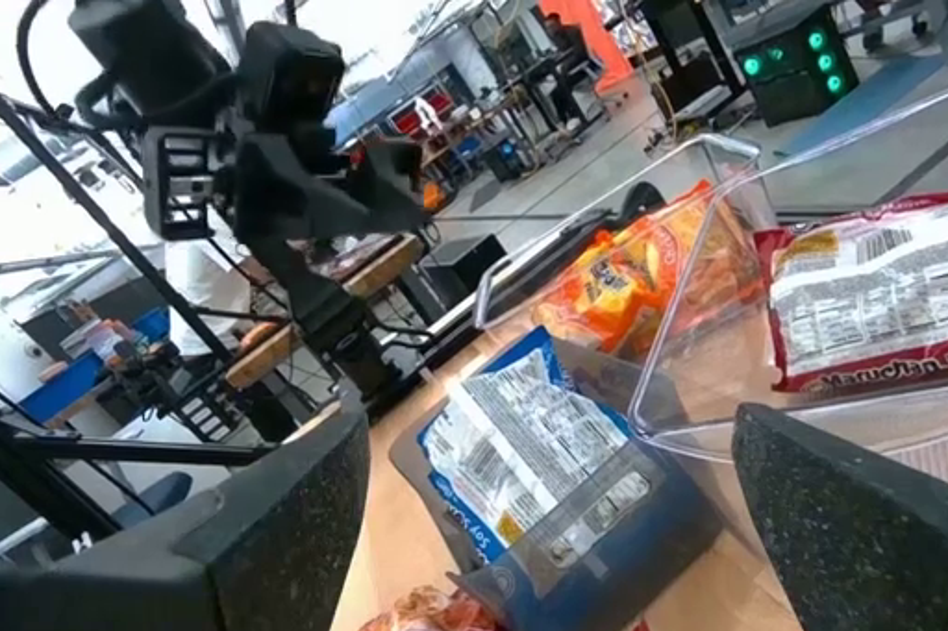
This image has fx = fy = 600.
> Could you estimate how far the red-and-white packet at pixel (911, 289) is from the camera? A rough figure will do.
The red-and-white packet at pixel (911, 289) sits about 28 cm away.
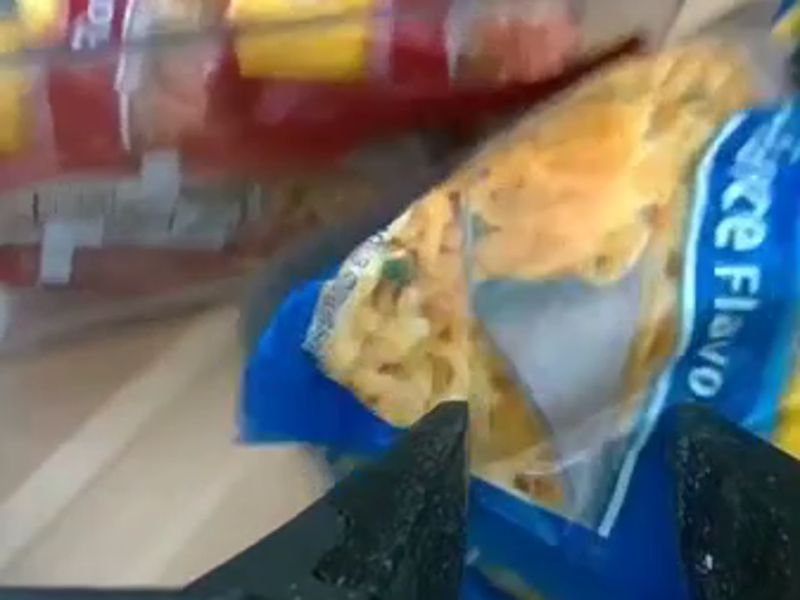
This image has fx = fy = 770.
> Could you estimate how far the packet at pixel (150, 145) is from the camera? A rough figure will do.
The packet at pixel (150, 145) sits about 18 cm away.
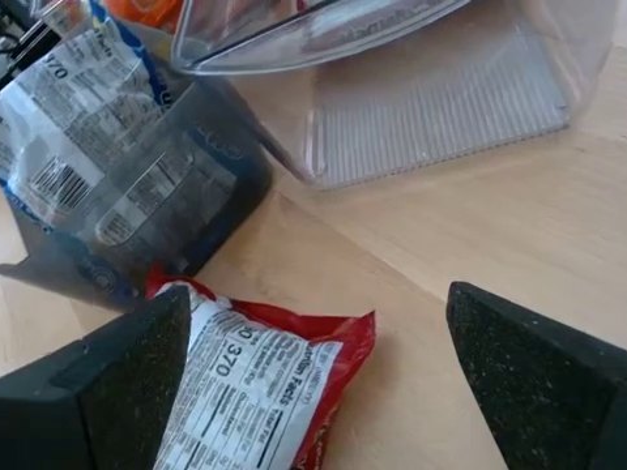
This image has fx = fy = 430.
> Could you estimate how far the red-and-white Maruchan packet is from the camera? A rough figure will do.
The red-and-white Maruchan packet sits about 16 cm away.
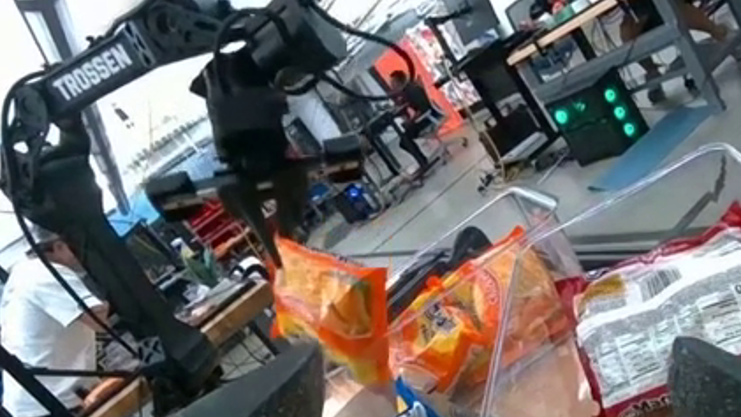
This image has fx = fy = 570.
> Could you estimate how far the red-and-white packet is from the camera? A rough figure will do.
The red-and-white packet sits about 32 cm away.
